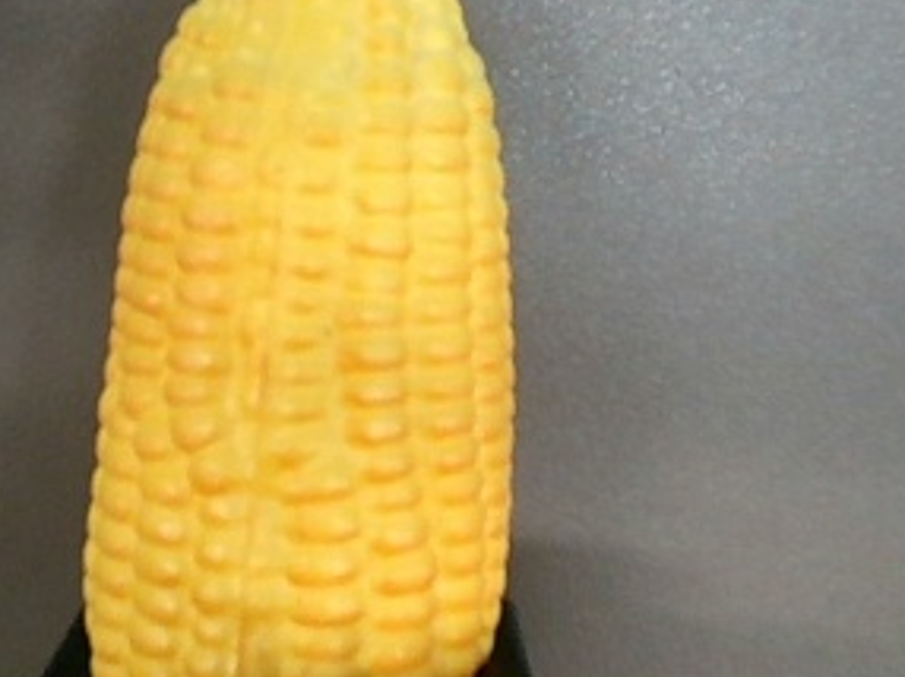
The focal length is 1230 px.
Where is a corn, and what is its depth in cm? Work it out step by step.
Position in the image: (302, 438)
Edges: (112, 347), (511, 360)
Size in pixels = √((511 − 112)² + (360 − 347)²) = 399 px
Physical size ≈ 4.2 cm
Distance = focal length × physical size ÷ size in pixels = 1230 × 4.2 ÷ 399 = 12.9 cm
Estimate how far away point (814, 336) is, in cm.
15.6
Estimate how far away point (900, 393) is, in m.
0.158
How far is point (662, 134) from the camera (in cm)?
15.1
